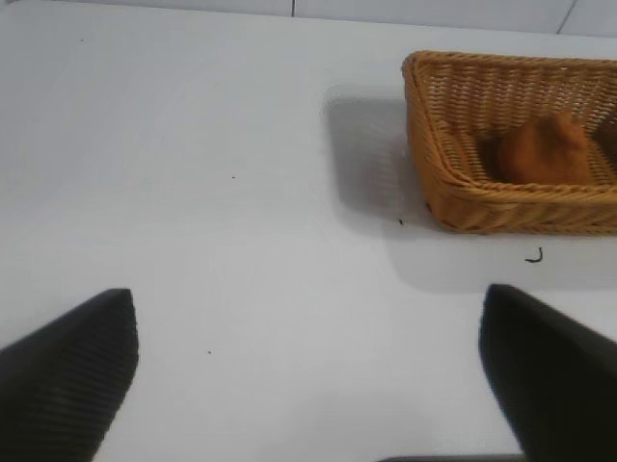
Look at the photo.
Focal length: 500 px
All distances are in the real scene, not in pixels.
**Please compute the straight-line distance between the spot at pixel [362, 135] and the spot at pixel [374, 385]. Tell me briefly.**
~0.282 m

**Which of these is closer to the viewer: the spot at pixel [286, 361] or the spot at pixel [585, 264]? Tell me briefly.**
Closer: the spot at pixel [286, 361]

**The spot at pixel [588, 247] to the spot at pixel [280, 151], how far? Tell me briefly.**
Around 0.322 m.

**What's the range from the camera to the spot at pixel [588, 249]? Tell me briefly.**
I'd say 0.477 m.

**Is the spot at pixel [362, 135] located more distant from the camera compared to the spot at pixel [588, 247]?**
yes

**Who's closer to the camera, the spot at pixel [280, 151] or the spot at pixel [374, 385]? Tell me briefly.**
The closer one is the spot at pixel [374, 385].

